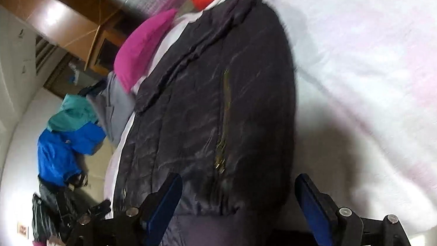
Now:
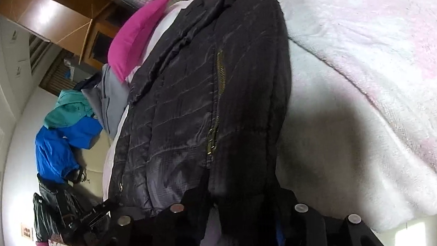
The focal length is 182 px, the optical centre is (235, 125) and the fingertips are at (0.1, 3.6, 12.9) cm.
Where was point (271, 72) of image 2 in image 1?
[277, 96]
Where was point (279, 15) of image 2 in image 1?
[284, 40]
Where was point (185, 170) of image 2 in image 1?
[193, 180]
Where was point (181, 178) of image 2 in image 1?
[189, 188]
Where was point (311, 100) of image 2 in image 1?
[311, 126]
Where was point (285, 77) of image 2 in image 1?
[291, 102]
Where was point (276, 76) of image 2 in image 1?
[283, 101]
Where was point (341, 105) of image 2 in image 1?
[337, 133]
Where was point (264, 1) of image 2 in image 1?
[270, 24]
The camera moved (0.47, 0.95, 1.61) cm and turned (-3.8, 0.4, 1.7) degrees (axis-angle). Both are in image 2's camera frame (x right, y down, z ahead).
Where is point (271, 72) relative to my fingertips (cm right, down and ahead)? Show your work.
Match in image 1: (277, 96)
Lens distortion: too large to triangulate
Estimated depth ≈ 13.9 cm
Right of the camera ≈ 2.8 cm
Down from the camera ≈ -4.2 cm
Offset = (right, down, depth) - fingertips = (2.8, -4.2, 13.9) - (0.1, 3.6, 12.9) = (2.7, -7.8, 1.0) cm
Between the fingers? no
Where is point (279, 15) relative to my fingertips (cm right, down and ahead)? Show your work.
Match in image 1: (284, 40)
Lens distortion: too large to triangulate
Estimated depth ≈ 17.2 cm
Right of the camera ≈ 4.8 cm
Down from the camera ≈ -12.3 cm
Offset = (right, down, depth) - fingertips = (4.8, -12.3, 17.2) - (0.1, 3.6, 12.9) = (4.7, -15.9, 4.3) cm
Between the fingers? no
